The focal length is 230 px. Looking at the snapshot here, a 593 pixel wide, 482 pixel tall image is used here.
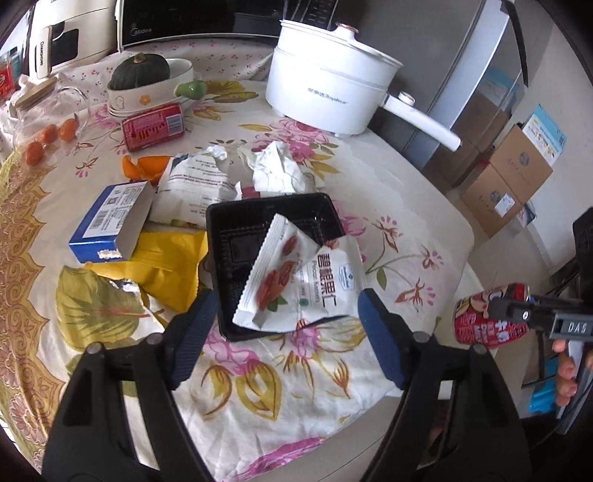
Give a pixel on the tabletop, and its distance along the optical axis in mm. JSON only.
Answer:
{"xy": [389, 178], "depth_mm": 344}

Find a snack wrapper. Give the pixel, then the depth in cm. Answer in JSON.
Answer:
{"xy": [297, 274], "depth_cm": 16.2}

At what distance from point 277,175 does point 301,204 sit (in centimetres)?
3.8

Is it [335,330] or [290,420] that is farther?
[335,330]

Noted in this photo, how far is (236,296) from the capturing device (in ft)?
0.561

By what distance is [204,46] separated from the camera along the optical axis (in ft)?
1.084

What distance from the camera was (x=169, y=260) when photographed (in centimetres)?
16.5

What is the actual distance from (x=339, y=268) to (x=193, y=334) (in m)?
0.114

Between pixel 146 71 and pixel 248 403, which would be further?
pixel 146 71

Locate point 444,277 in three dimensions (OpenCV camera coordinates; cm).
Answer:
(21.0, 5.8, 24.5)

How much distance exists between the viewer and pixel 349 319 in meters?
0.187

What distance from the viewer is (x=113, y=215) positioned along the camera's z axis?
0.481ft

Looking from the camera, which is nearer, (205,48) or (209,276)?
(209,276)

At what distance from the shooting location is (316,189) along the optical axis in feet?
0.913

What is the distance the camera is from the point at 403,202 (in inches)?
12.37

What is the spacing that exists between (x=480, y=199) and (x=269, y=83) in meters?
1.276

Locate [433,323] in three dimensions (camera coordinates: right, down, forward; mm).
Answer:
(163, 99, 200)

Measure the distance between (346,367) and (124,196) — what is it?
24.5cm

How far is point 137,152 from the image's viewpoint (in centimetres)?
24.6
